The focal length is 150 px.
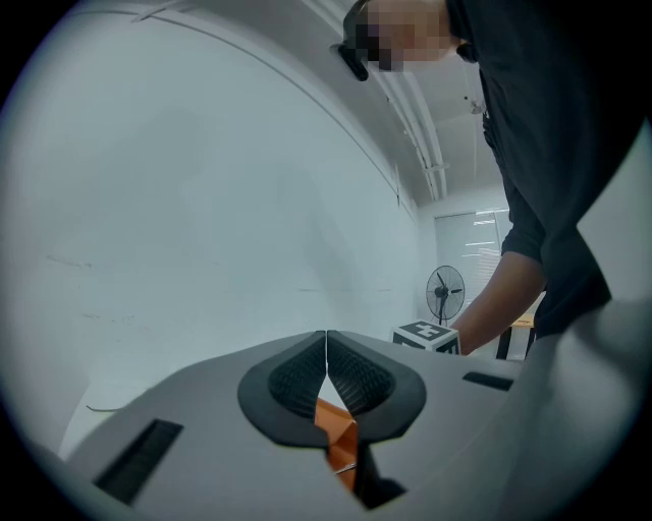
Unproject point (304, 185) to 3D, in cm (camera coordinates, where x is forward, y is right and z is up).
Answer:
(61.9, -9.1, 31.8)

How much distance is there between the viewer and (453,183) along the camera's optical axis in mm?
2115

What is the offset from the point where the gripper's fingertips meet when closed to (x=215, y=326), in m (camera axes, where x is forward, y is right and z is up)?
(0.250, -0.318, -0.135)

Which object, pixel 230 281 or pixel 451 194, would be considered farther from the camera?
pixel 451 194

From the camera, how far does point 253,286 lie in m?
0.454

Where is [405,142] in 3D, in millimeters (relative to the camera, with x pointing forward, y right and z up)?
(1809, 1200, 1744)

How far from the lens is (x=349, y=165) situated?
0.893m

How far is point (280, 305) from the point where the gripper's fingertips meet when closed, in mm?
456

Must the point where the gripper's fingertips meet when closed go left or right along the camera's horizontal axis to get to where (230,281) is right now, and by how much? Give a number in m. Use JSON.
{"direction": "left", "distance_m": 0.284}

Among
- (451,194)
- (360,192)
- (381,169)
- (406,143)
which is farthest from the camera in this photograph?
(451,194)

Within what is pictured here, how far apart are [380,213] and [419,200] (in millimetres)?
2000

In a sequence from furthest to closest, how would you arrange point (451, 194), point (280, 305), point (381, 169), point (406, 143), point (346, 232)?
point (451, 194)
point (406, 143)
point (381, 169)
point (346, 232)
point (280, 305)

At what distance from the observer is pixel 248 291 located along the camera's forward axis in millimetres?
441

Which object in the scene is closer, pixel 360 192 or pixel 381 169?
pixel 360 192

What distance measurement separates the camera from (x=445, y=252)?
87.71 inches

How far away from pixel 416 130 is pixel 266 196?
1.790 metres

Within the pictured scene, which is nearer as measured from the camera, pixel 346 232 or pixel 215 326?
pixel 215 326

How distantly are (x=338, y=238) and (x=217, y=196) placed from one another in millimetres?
555

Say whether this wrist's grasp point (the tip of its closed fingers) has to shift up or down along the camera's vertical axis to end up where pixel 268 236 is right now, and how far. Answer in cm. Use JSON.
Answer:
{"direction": "up", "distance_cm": 13.2}

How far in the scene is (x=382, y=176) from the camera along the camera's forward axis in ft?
4.274

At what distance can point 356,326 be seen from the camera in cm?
85.2

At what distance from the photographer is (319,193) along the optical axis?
0.684m

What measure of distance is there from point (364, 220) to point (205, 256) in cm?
88.7

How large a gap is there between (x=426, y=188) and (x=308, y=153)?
109.82 inches

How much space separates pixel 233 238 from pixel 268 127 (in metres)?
0.477

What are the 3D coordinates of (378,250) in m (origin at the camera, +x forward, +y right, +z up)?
(1.111, 0.397, 0.066)

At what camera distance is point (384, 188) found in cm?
131.1
